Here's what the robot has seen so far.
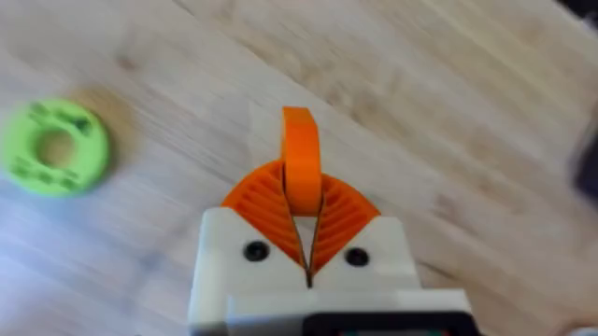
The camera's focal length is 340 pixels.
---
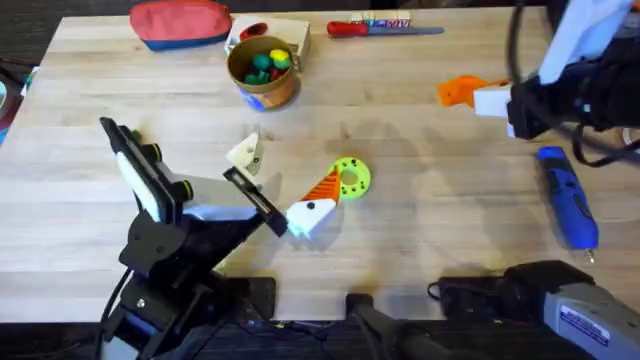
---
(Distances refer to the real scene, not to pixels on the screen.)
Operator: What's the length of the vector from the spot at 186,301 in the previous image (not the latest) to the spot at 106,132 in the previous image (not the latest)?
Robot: 18.8 cm.
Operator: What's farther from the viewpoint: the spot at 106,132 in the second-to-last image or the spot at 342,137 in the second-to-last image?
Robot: The spot at 342,137 in the second-to-last image.
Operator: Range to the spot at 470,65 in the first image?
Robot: 44.8 cm.
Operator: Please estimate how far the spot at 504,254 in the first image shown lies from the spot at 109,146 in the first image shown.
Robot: 47.0 cm.
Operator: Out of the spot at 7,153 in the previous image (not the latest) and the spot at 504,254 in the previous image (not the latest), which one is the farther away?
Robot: The spot at 504,254 in the previous image (not the latest).
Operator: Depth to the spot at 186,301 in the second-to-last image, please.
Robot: 35.0 cm.
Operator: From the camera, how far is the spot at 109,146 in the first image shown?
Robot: 34.8 cm.
